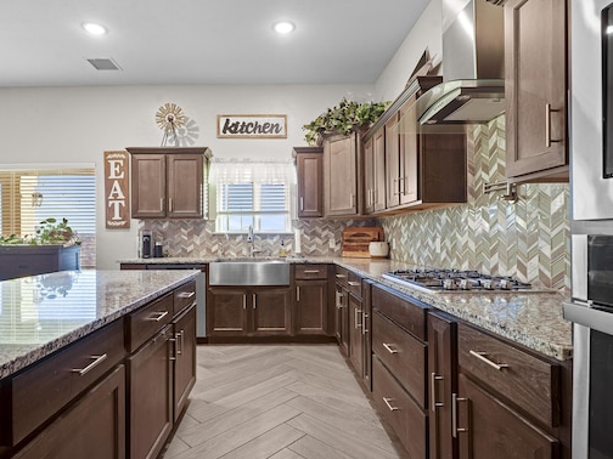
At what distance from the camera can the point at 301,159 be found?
469 centimetres

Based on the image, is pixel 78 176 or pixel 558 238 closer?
pixel 558 238

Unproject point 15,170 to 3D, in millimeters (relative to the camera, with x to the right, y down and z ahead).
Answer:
(-3675, -745, 4752)

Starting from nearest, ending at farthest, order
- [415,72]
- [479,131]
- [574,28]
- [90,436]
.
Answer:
[574,28] < [90,436] < [479,131] < [415,72]

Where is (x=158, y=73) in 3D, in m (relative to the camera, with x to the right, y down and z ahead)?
(-1.71, -1.80, 4.49)

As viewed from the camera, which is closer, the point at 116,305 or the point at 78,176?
the point at 116,305

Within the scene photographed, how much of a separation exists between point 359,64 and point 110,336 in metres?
4.03

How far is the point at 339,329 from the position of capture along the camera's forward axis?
3.90 metres

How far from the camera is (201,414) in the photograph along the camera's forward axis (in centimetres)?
253

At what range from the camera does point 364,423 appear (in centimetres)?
249

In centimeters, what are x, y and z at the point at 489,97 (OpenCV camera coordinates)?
(84, -61, 191)

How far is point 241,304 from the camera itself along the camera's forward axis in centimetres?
416

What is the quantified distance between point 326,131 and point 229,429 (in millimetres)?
3197

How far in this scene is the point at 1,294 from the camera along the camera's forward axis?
1.60 metres

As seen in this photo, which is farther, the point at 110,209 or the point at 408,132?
the point at 110,209

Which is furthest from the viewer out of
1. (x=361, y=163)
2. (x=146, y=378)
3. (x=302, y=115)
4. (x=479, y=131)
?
(x=302, y=115)

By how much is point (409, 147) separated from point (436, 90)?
888mm

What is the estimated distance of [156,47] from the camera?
3874mm

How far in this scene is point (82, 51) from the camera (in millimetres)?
3887

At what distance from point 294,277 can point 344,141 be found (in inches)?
60.8

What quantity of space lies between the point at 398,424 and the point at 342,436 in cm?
40

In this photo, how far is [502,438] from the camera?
1.18 m

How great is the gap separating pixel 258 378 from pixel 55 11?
11.4 ft
